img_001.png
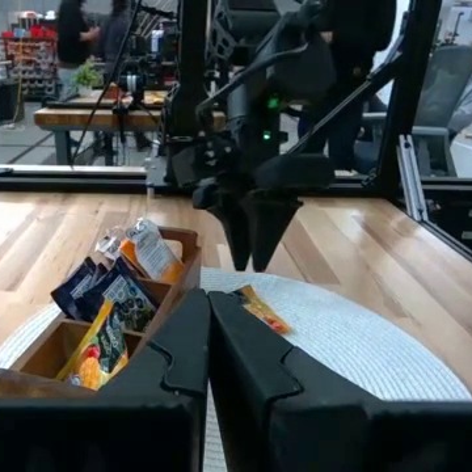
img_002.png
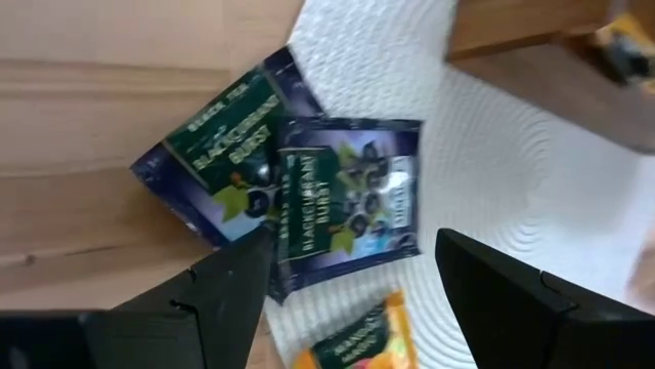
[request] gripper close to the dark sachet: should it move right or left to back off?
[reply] right
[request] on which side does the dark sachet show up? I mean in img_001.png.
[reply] left
